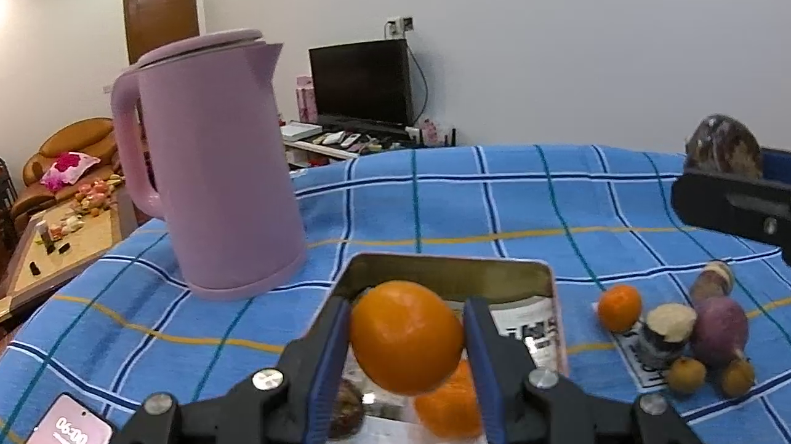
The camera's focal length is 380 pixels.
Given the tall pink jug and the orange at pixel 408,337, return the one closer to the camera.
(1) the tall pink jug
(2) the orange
2
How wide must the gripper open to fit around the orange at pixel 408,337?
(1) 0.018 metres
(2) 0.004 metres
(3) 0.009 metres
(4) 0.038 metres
4
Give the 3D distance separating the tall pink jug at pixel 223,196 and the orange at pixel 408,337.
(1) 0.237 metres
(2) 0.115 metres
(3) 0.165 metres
1
